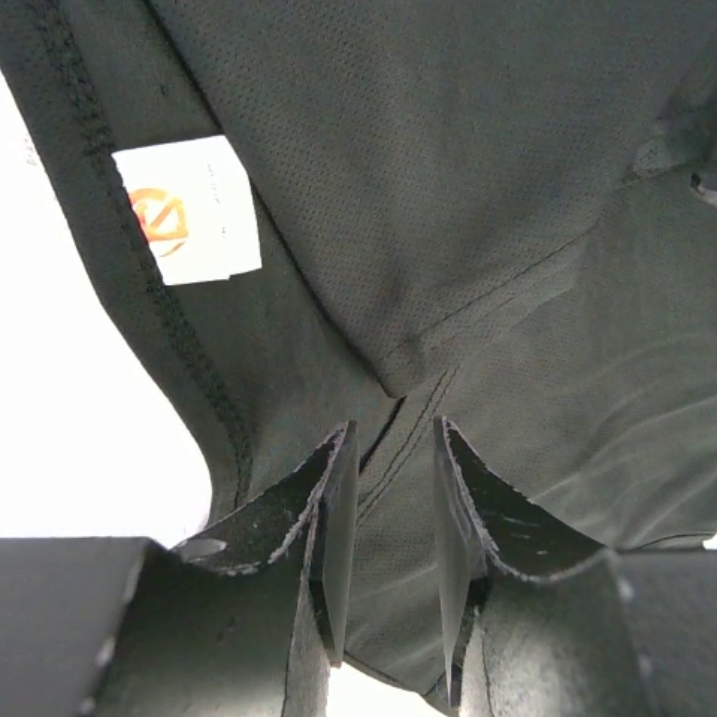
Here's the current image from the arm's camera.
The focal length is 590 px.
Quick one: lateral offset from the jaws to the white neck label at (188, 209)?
4.4 cm to the left
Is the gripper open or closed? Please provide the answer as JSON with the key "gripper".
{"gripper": "open"}
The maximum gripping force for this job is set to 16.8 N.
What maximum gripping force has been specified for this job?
16.8 N
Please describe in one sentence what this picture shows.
The two dark jaws of a gripper are positioned over a dark fabric garment with a white tag bearing an orange symbol, lying on a bright white surface.
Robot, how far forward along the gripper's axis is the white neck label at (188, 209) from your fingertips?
2.6 cm
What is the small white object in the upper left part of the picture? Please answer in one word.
Label
